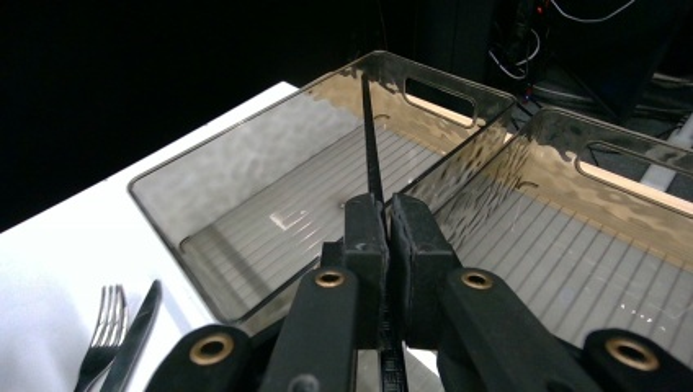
1. Compare the depth of pixel (129, 110) and pixel (567, 44). Which is farther?
Pixel (567, 44), by depth.
2. Pixel (134, 299) — depth? A rough figure will do.
About 27 cm from the camera.
3. Quick check: how far is pixel (152, 198) from pixel (567, 44)? A rough figure will do.
Somewhere around 157 cm.
4. Quick one: pixel (679, 247) or pixel (594, 66), which is farther out from the camera?
I'd go with pixel (594, 66).
5. Can you tell how far pixel (203, 280) is from the camera? A rough figure will do.
Its depth is about 27 cm.
6. Quick one: depth of pixel (152, 198)? A rough figure will do.
27 cm from the camera.
